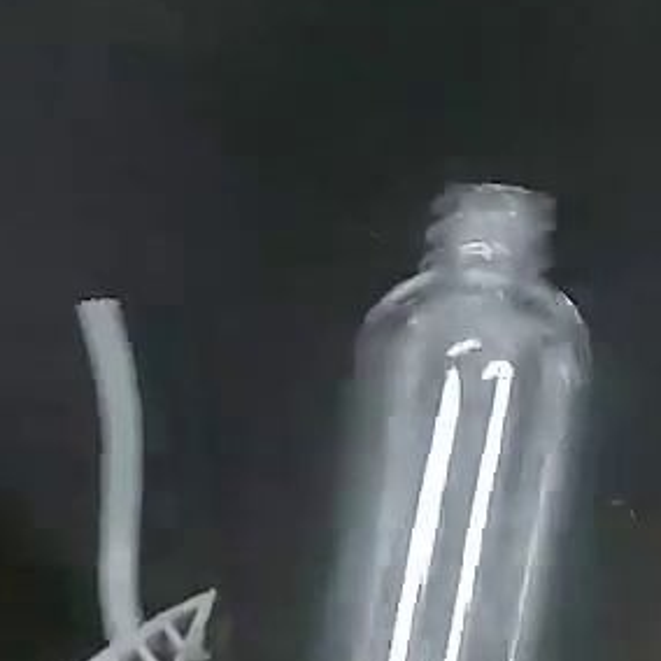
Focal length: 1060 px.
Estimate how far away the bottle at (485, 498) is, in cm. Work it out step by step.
Real size ≈ 4.9 cm
Edge pixels: (344, 480), (563, 508)
Size in pixels = sqrt((563 - 344)^2 + (508 - 480)^2) = 221 px
Depth = focal length * real size / size in pixels = 1060 * 4.9 / 221 = 23.5 cm
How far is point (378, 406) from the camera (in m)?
0.231
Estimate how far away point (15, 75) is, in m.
0.227
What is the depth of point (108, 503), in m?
0.229
